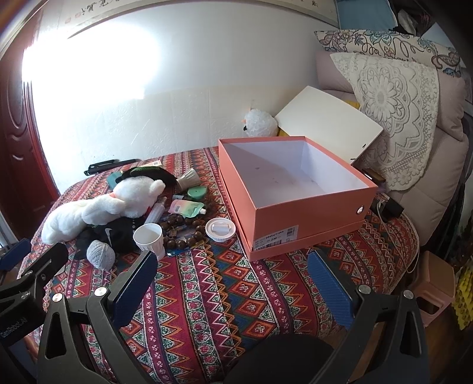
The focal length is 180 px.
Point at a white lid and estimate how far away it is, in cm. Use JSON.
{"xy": [219, 228], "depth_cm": 39.6}
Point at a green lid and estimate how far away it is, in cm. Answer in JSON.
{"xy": [197, 192], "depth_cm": 52.2}
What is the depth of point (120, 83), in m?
0.621
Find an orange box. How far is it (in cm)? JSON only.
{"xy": [270, 174], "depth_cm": 62.6}
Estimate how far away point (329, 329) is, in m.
0.212
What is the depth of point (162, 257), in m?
0.344
